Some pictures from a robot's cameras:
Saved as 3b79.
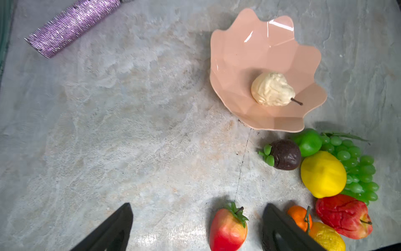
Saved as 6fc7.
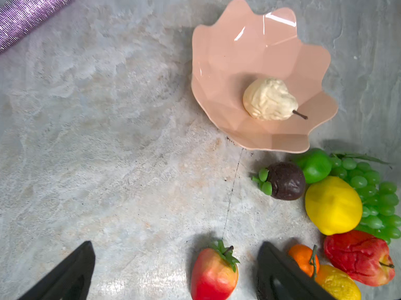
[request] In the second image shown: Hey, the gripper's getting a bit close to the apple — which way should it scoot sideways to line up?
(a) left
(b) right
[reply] (b) right
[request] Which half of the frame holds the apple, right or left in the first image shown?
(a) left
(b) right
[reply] (b) right
